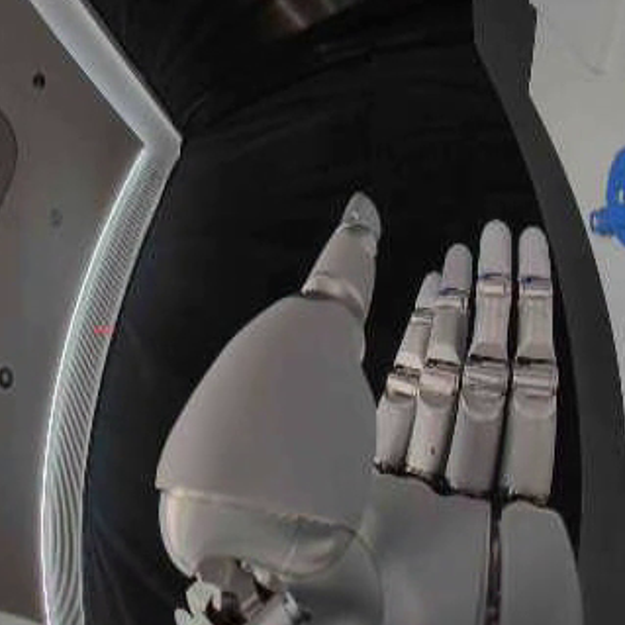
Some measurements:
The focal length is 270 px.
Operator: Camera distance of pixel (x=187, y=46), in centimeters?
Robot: 117.0
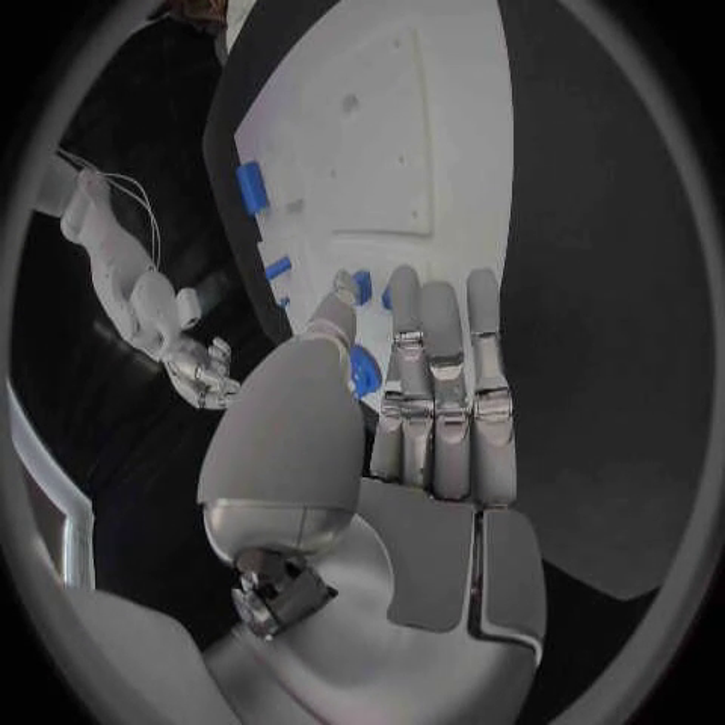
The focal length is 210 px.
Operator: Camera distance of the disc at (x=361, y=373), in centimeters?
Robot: 26.4
